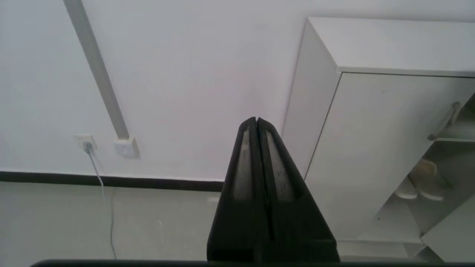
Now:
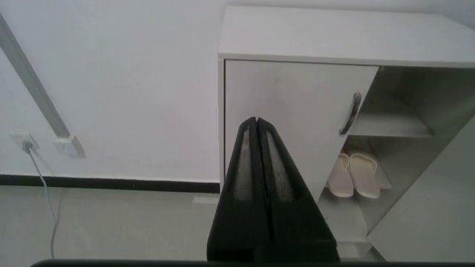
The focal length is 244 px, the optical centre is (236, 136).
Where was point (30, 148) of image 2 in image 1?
[90, 149]
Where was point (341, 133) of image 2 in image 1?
[429, 139]
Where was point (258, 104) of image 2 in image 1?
[360, 113]
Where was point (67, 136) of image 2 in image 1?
[127, 137]
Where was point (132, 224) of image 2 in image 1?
[184, 223]
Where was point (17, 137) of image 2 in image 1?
[79, 138]
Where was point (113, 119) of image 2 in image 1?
[175, 122]
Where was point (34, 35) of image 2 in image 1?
[116, 43]
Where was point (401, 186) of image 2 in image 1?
[465, 189]
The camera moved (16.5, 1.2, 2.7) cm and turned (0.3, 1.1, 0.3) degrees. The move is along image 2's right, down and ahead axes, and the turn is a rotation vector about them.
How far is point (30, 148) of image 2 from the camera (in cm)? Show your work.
Match in image 1: (90, 149)
Lens distortion: small
Corrected for the turn = (90, 149) rotated by (-0.3, -1.1, -0.3) degrees = (84, 151)
Disparity in x = 84 - 30 = 54 px
Pixels from centre = 84 - 236 = -152 px
Depth = (focal length × move right - pixels from centre × move ahead) / disparity = (244 × 16.5 - (-152) × 2.7) / 54 = (4026 - (-410.4)) / 54 = 4436.4 / 54 = 82.2 cm
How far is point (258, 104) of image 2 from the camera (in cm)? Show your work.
Match in image 1: (360, 113)
Lens distortion: small
Corrected for the turn = (360, 113) rotated by (-0.3, -1.1, -0.3) degrees = (354, 114)
Disparity in x = 354 - 258 = 96 px
Pixels from centre = 354 - 236 = 118 px
Depth = (focal length × move right - pixels from centre × move ahead) / disparity = (244 × 16.5 - 118 × 2.7) / 96 = (4026 - 318.6) / 96 = 3707.4 / 96 = 38.6 cm
